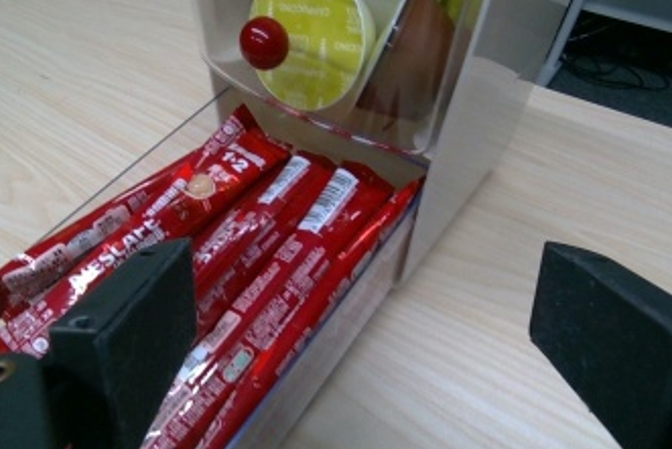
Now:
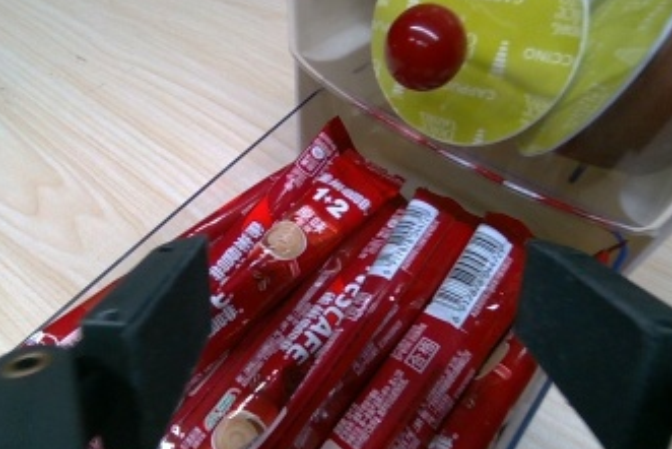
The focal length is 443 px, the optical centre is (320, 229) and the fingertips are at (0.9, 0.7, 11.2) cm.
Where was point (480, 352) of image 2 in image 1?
[332, 248]
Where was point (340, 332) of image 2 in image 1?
[234, 241]
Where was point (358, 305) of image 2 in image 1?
[248, 223]
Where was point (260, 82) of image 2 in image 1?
[201, 91]
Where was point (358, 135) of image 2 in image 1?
[260, 117]
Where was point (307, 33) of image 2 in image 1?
[213, 42]
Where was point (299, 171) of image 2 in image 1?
[214, 143]
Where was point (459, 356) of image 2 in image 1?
[316, 251]
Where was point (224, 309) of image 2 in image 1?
[154, 231]
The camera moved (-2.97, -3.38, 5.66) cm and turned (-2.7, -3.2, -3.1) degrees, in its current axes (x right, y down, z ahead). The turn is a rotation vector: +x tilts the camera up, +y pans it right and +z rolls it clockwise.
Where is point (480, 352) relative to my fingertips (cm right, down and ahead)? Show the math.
Same point in image 1: (332, 248)
Lens distortion: small
Corrected for the turn = (332, 248) rotated by (2.7, 3.2, 3.1) degrees = (356, 228)
Parallax in x = 356 − 480 = -124 px
Pixels from centre = 356 − 320 = 36 px
Depth = (focal length × move right − pixels from centre × move ahead) ÷ parallax = (443 × (-2.97) − 36 × 5.66) ÷ (-124) = (-1315.71 − 203.76) ÷ (-124) = -1519.47 ÷ (-124) = 12.3 cm
Right of the camera = (x − centre x) × depth ÷ focal length = (480 − 320) × 12.3 ÷ 443 = 4.4 cm
Down from the camera = (y − centre y) × depth ÷ focal length = (352 − 229) × 12.3 ÷ 443 = 3.4 cm
From the fingertips = (right, down, depth) − fingertips = (4.4, 3.4, 12.3) − (0.9, 0.7, 11.2) = (3.5, 2.7, 1.1) cm
Would closing now pinch that exact spot? no
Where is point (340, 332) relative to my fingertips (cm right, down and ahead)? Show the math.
Same point in image 1: (234, 241)
Lens distortion: small
Corrected for the turn = (234, 241) rotated by (2.7, 3.2, 3.1) degrees = (259, 216)
Parallax in y = 216 − 332 = -116 px
Pixels from centre = 216 − 229 = -13 px
Depth = (focal length × move down − pixels from centre × move ahead) ÷ parallax = (443 × (-3.38) − (-13) × 5.66) ÷ (-116) = (-1497.34 − (-73.58)) ÷ (-116) = -1423.76 ÷ (-116) = 12.3 cm
Right of the camera = (x − centre x) × depth ÷ focal length = (340 − 320) × 12.3 ÷ 443 = 0.6 cm
Down from the camera = (y − centre y) × depth ÷ focal length = (332 − 229) × 12.3 ÷ 443 = 2.9 cm
From the fingertips = (right, down, depth) − fingertips = (0.6, 2.9, 12.3) − (0.9, 0.7, 11.2) = (-0.3, 2.2, 1.1) cm
Would closing now pinch that exact spot? no
